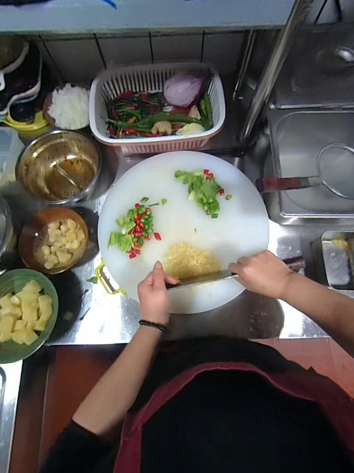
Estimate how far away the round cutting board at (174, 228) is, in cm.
54.5
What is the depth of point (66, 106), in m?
0.600
